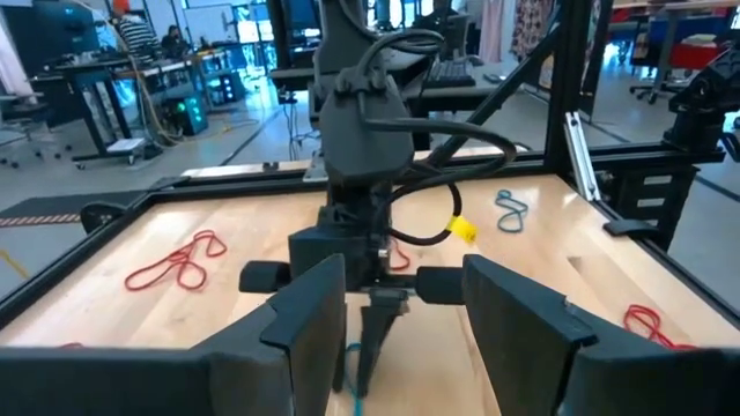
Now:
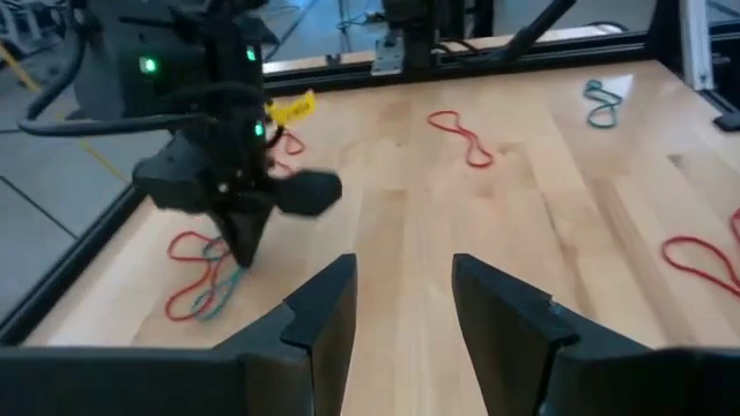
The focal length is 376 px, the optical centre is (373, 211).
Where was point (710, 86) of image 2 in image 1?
[598, 197]
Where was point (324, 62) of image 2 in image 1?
[261, 169]
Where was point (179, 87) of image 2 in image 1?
moved
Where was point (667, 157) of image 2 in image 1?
[567, 259]
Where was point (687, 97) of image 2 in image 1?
[582, 206]
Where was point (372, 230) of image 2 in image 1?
hidden
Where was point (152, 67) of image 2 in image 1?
moved
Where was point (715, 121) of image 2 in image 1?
[604, 227]
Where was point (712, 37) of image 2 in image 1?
[596, 158]
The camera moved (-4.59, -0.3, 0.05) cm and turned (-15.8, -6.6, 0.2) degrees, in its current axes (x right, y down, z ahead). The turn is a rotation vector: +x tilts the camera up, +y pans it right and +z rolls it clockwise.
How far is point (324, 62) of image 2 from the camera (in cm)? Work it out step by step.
Match in image 1: (261, 169)
Lens distortion: small
Corrected for the turn = (261, 169) rotated by (15.8, 6.6, -0.2) degrees = (300, 61)
Disparity in x = 300 − 324 = -24 px
Pixels from centre = 300 − 373 = -73 px
Depth = (focal length × move right − pixels from centre × move ahead) ÷ disparity = (376 × (-4.59) − (-73) × 0.05) ÷ (-24) = (-1725.84 − (-3.65)) ÷ (-24) = -1722.19 ÷ (-24) = 71.8 cm
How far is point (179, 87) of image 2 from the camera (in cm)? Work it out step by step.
Match in image 1: it moved, so can't triangulate
Estimated depth ≈ 24.9 cm
